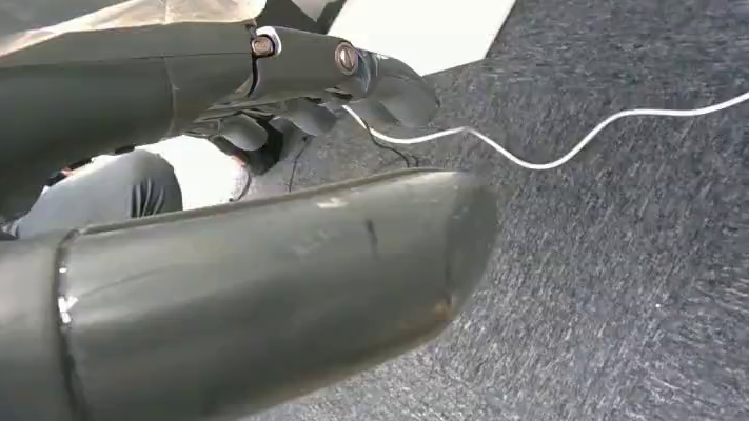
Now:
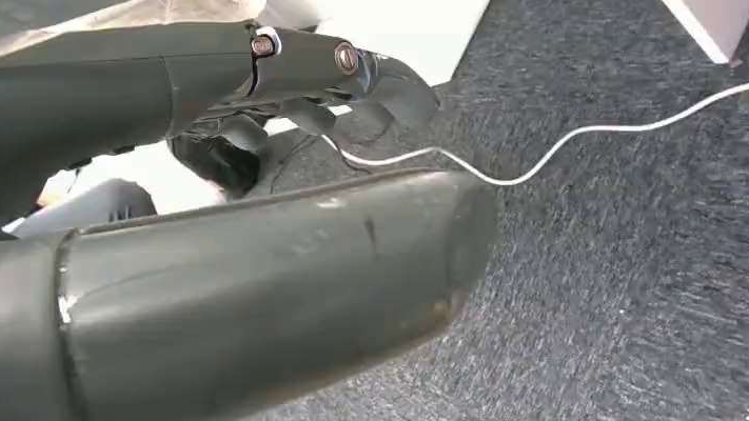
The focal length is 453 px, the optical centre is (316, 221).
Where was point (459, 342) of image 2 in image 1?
[482, 329]
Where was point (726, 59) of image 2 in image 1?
out of view
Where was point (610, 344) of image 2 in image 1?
[643, 339]
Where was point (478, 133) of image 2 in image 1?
[512, 114]
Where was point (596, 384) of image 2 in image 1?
[626, 379]
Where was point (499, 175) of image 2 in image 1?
[532, 158]
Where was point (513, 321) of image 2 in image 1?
[540, 310]
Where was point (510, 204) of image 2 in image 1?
[542, 190]
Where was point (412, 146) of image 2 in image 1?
[441, 126]
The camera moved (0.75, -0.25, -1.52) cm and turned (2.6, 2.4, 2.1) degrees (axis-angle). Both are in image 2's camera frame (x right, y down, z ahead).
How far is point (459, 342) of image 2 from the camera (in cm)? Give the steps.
In image 1: (482, 329)
Lens distortion: small
Without the rotation = (482, 329) rotated by (-2.6, -2.4, -2.1) degrees = (467, 343)
Parallax in x = 467 - 459 = 8 px, too small to triangulate
Depth by eye: about 69.1 cm
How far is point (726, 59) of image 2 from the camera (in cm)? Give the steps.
In image 1: out of view, so can't triangulate
Depth by eye: about 60.5 cm
